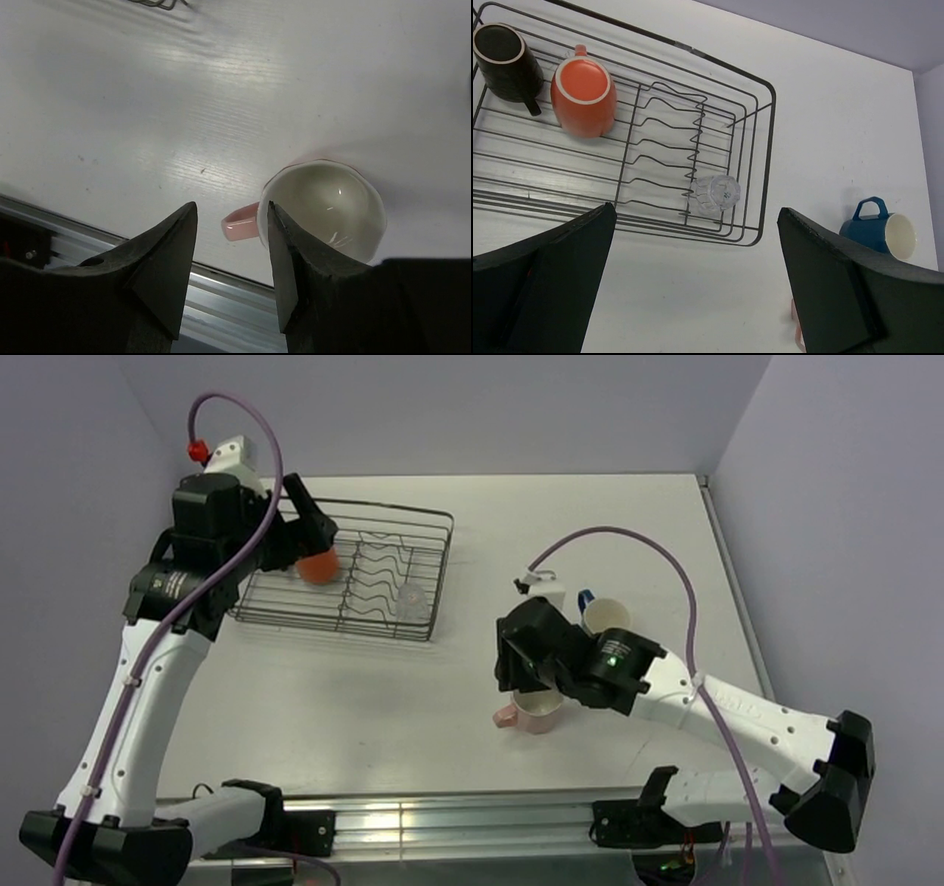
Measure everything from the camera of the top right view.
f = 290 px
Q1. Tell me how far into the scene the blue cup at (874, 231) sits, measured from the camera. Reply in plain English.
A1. Depth: 50.9cm.

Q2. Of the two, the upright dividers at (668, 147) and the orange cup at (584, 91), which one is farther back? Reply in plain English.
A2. That's the upright dividers.

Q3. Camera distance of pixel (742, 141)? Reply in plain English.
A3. I'd say 53.8cm.

